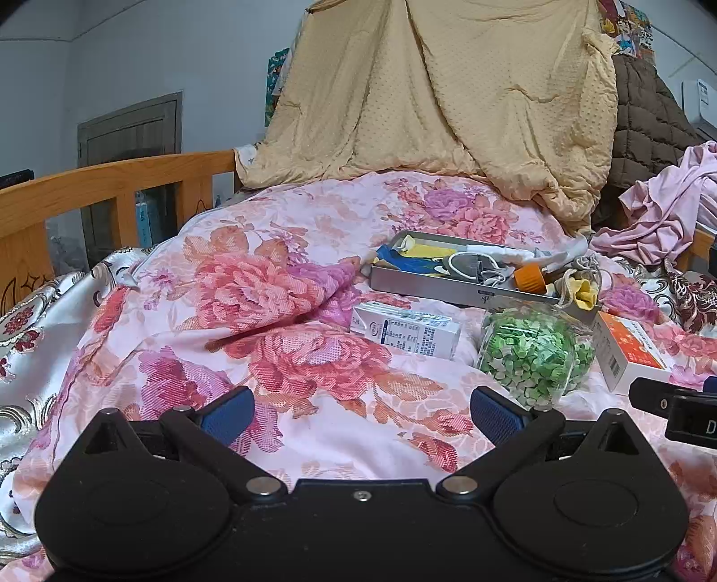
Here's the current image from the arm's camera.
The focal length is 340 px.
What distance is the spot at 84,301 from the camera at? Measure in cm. Roughly 23.2 cm.
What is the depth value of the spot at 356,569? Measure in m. 0.040 m, roughly.
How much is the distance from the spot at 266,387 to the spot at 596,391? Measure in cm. Somewhere around 32.6 cm.
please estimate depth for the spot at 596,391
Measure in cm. Roughly 28.7 cm from the viewpoint.
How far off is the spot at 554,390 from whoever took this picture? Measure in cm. I'd say 26.9 cm.
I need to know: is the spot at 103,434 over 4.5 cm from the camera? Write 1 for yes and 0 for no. 1
